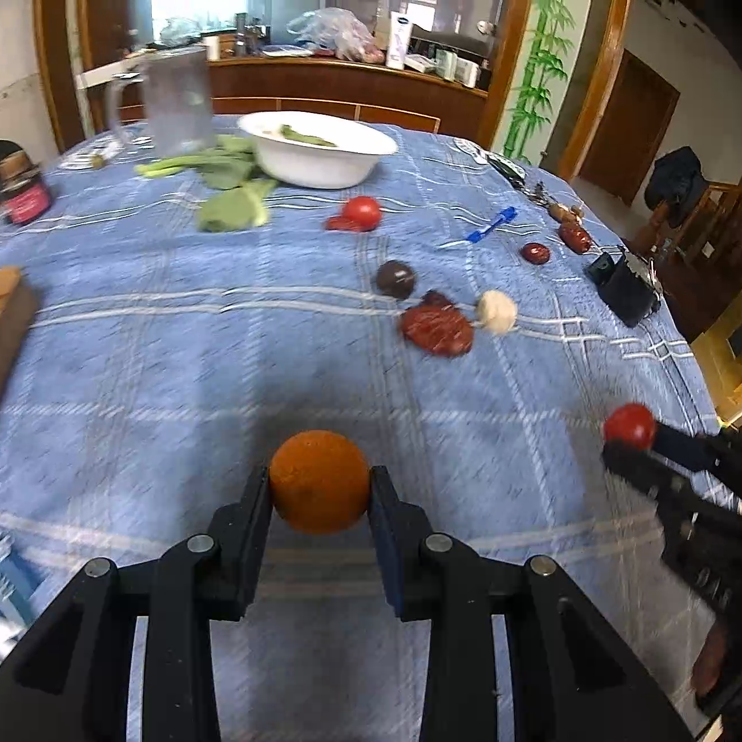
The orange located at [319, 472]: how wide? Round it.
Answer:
To grasp the orange located at [319, 472], the gripper must open about 3 cm.
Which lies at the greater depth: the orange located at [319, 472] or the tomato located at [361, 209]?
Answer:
Of the orange located at [319, 472] and the tomato located at [361, 209], the more remote from the camera is the tomato.
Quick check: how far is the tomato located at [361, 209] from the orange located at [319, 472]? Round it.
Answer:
The tomato located at [361, 209] and the orange located at [319, 472] are 22 cm apart.
